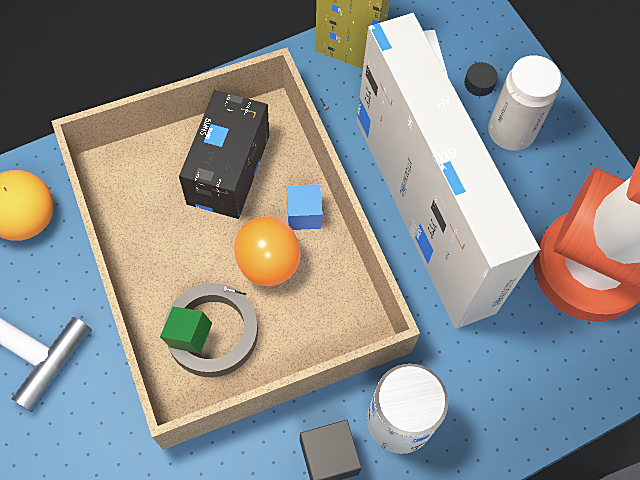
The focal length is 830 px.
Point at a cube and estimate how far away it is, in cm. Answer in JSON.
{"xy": [330, 452], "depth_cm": 86.3}
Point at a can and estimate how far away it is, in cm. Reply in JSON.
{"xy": [406, 408], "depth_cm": 82.5}
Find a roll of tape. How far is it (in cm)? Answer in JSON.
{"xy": [239, 351], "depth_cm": 93.0}
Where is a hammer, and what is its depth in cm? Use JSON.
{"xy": [42, 357], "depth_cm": 92.3}
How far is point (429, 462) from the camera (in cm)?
91.3
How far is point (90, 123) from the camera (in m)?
1.007
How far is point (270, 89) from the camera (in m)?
1.092
